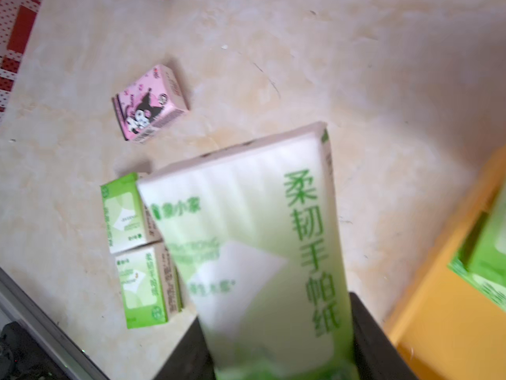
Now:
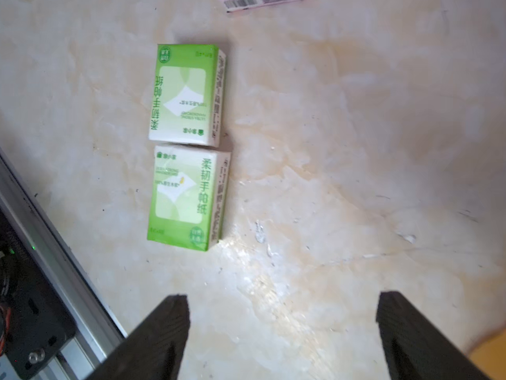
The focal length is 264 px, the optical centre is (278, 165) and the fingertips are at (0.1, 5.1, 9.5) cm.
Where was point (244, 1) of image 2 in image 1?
[146, 133]
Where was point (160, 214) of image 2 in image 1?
[130, 306]
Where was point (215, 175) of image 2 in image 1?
[158, 262]
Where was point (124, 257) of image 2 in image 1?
[124, 348]
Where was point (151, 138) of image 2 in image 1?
[111, 252]
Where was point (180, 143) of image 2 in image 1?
[130, 248]
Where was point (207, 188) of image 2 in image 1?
[154, 274]
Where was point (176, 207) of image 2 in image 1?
[138, 297]
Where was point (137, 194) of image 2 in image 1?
[120, 295]
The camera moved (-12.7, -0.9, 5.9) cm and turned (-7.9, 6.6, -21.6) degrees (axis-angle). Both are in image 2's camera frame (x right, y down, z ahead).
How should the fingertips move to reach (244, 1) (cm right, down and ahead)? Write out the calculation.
Match in image 1: (146, 133)
Lens distortion: small
Corrected for the turn = (146, 133) rotated by (7.9, -6.6, 21.6) degrees = (131, 34)
Shift in x = 131 - 244 = -113 px
Pixels from centre = 131 - 278 = -147 px
Depth = (focal length * move right - pixels from centre * move ahead) / shift = (264 * (-12.7) - (-147) * 5.9) / (-113) = (-3352.8 - (-867.3)) / (-113) = -2485.5 / (-113) = 22.0 cm
Right of the camera ≈ -2.8 cm
Down from the camera ≈ -12.7 cm
Offset = (right, down, depth) - fingertips = (-2.8, -12.7, 22.0) - (0.1, 5.1, 9.5) = (-2.9, -17.8, 12.5) cm
If I closed now, would that point be between the fingertips? no
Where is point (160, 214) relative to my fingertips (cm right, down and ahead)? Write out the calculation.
Match in image 1: (130, 306)
Lens distortion: small
Corrected for the turn = (130, 306) rotated by (7.9, -6.6, 21.6) degrees = (59, 202)
Shift in x = 59 - 160 = -101 px
Pixels from centre = 59 - 278 = -219 px
Depth = (focal length * move right - pixels from centre * move ahead) / shift = (264 * (-12.7) - (-219) * 5.9) / (-101) = (-3352.8 - (-1292.1)) / (-101) = -2060.7 / (-101) = 20.4 cm
Right of the camera ≈ -9.1 cm
Down from the camera ≈ 3.5 cm
Offset = (right, down, depth) - fingertips = (-9.1, 3.5, 20.4) - (0.1, 5.1, 9.5) = (-9.2, -1.6, 10.9) cm
If I closed now, would that point be between the fingertips? no
